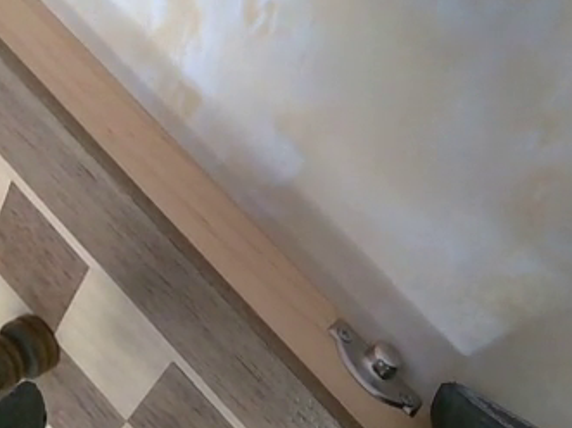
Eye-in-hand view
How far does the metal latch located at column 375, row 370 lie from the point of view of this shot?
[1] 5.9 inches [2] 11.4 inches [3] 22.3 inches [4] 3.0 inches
[1] 5.9 inches
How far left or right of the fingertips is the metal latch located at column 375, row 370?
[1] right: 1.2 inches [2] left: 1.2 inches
[1] right: 1.2 inches
